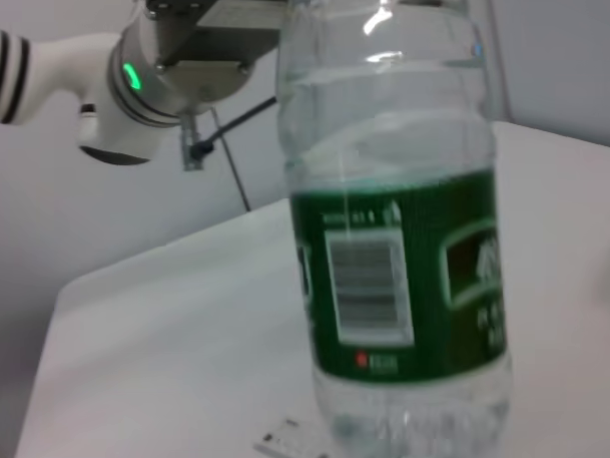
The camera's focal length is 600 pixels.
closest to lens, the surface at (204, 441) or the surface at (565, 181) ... the surface at (204, 441)
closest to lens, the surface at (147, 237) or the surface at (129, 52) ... the surface at (129, 52)
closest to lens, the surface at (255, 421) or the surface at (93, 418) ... the surface at (255, 421)
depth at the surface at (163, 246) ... 753 mm
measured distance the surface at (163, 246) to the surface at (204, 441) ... 394 mm
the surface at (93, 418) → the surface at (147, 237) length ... 339 mm
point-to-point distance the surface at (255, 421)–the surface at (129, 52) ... 238 mm
